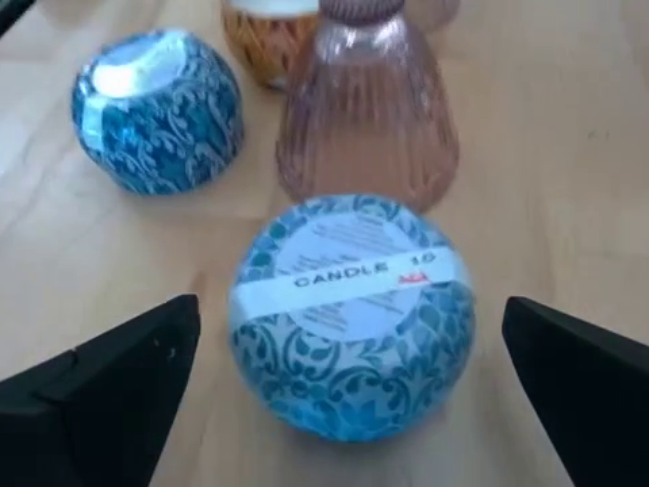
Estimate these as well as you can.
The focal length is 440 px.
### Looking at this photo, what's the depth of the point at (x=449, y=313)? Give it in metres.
That's 0.09 metres.

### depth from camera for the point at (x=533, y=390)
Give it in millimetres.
Looks like 96 millimetres.

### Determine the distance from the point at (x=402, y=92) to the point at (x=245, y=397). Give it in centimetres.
Just about 10 centimetres.

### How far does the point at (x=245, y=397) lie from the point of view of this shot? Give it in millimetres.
Somewhere near 122 millimetres.

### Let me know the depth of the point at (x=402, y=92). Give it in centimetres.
Roughly 13 centimetres.

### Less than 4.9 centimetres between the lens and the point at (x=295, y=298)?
No

